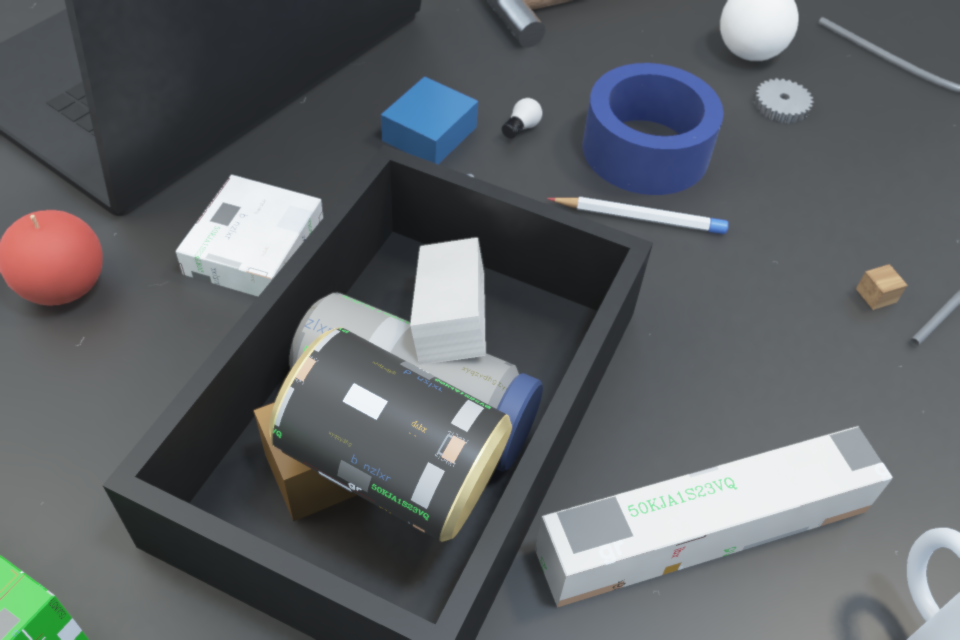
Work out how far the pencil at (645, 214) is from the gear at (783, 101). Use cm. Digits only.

19.4

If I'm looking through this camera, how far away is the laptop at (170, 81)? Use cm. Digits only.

65.7

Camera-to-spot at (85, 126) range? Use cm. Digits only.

75.7

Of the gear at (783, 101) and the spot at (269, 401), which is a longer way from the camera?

gear at (783, 101)

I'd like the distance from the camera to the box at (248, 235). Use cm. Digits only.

67.5

